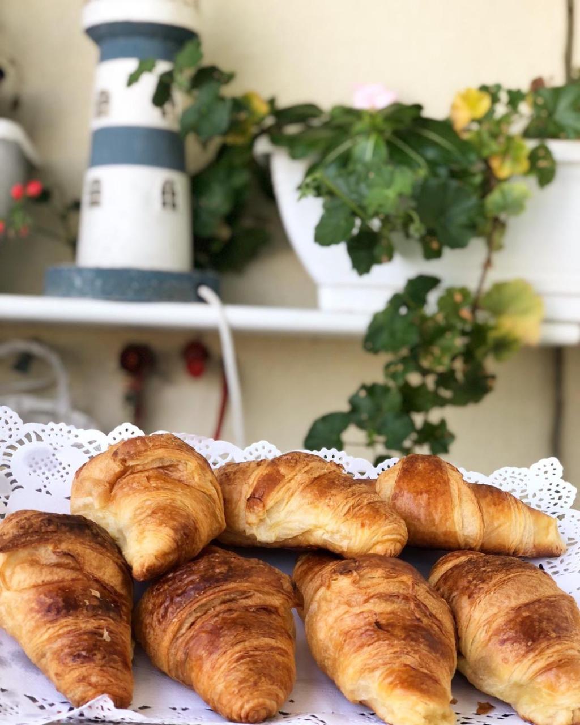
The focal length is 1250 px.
The croissant layers at 464,512 closer than the lighthouse base? (Y/N) Y
Depth-wise, the baked croissant crust at 306,507 or the plant stem at 483,271: which comes first? baked croissant crust
Quick sanity check: the white hanging cord at 227,362 more than 30 inches out from the camera? (Y/N) Y
Estimate the camera's range to the point at 314,376. (Unit: inches) Number only. 53.7
What is the depth value of the point at 461,511 (inches)? Number only. 29.5
how far away is the point at 280,511 from the camera in this shot
(Unit: inches) Number only. 28.9
Distance of the croissant layers at 464,512 relative to the plant stem at 483,271 (inches)? Number only. 18.2
Taking depth into account, what's the distance between the point at 276,377 and the lighthouse base at 127,284 (inches)? Number only. 10.3
